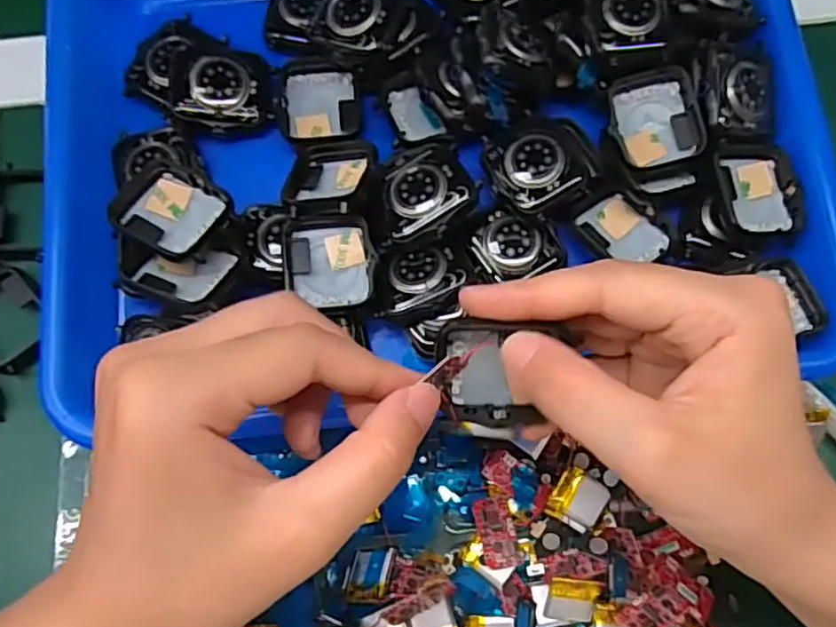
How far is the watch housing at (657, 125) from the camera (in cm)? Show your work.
Opposite edges: (643, 72), (667, 168)
Real size ≈ 4.3 cm
Size in pixels = √((667 − 643)² + (168 − 72)²) = 99 px
Focal length ≈ 660 px
Distance = focal length × real size / size in pixels = 660 × 4.3 / 99 = 28.7 cm
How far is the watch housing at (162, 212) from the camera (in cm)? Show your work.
Opposite edges: (123, 190), (210, 234)
Real size ≈ 3.9 cm
Size in pixels = √((210 − 123)² + (234 − 190)²) = 97 px
Distance = focal length × real size / size in pixels = 660 × 3.9 / 97 = 26.5 cm
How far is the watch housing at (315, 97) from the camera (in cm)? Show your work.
Opposite edges: (278, 101), (361, 101)
Real size ≈ 3.7 cm
Size in pixels = 361 − 278 = 83 px
Distance = focal length × real size / size in pixels = 660 × 3.7 / 83 = 29.4 cm
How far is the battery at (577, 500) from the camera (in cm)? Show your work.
Opposite edges: (591, 475), (562, 523)
Real size ≈ 2.2 cm
Size in pixels = √((591 − 562)² + (523 − 475)²) = 56 px
Distance = focal length × real size / size in pixels = 660 × 2.2 / 56 = 25.9 cm
